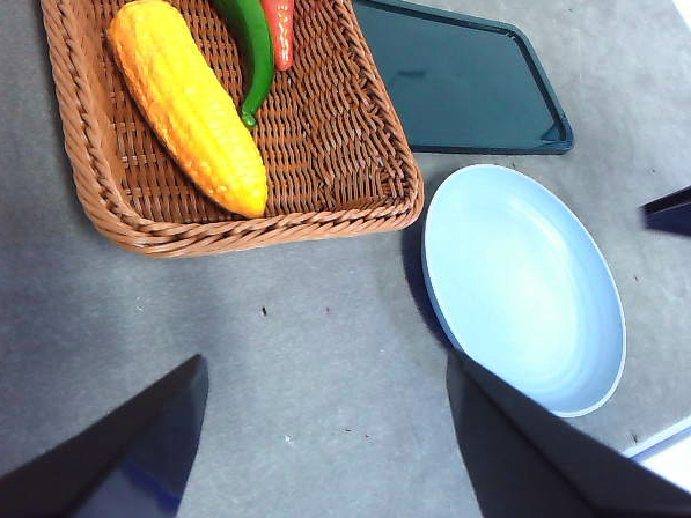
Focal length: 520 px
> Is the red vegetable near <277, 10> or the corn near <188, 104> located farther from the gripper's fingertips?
The red vegetable.
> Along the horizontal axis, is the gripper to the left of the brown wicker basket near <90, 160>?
Nope.
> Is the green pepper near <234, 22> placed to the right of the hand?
Nope.
